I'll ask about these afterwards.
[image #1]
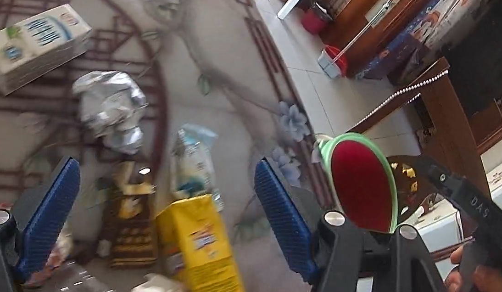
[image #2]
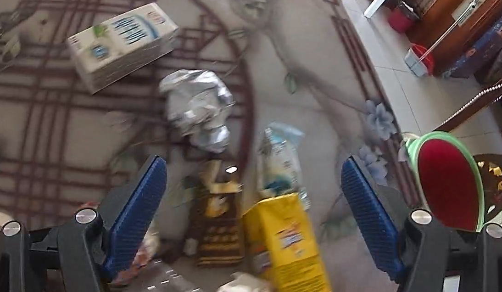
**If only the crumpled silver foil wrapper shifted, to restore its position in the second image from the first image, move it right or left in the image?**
right

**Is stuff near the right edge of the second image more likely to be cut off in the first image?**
no

